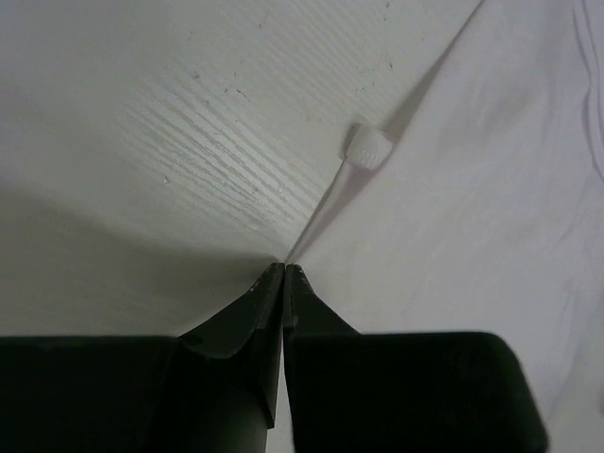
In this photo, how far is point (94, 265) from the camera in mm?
115

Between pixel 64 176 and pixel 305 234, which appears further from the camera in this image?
pixel 305 234

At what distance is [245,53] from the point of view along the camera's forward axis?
12.5 centimetres

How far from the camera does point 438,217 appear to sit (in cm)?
20.4

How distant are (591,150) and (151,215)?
33.7 cm

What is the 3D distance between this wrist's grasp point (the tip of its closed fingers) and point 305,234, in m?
0.02

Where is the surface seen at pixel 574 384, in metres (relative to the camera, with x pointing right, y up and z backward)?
(0.313, -0.171, -0.408)

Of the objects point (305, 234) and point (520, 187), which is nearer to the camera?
point (305, 234)

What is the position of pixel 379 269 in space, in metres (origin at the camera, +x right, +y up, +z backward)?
(0.043, -0.019, -0.187)

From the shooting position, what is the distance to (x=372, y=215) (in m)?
0.17

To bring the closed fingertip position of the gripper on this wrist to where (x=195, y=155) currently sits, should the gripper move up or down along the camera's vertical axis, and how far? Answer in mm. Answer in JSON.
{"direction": "up", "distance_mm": 42}

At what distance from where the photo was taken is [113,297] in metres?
0.12

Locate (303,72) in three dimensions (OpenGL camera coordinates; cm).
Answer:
(0.3, 6.0, -13.9)

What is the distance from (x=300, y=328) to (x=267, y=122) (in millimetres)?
83

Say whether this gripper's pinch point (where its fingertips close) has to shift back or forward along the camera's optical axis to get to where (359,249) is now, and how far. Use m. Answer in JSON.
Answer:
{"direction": "forward", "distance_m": 0.026}

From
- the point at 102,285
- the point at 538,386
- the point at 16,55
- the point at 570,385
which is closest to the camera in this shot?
the point at 16,55

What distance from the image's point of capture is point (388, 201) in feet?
0.59

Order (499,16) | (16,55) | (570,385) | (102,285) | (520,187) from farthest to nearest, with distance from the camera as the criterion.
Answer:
(570,385) → (520,187) → (499,16) → (102,285) → (16,55)

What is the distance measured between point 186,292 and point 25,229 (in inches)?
2.09

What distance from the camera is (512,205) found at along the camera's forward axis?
245mm

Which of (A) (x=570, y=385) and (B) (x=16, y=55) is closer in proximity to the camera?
(B) (x=16, y=55)

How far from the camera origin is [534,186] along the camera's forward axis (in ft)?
0.84

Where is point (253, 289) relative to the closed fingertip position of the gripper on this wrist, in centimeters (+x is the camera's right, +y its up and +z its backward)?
(-0.8, -0.1, 3.7)

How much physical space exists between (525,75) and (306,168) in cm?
16.4

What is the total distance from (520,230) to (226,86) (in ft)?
0.76

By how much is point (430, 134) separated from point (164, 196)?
13.4cm

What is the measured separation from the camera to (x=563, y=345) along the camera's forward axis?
361 millimetres
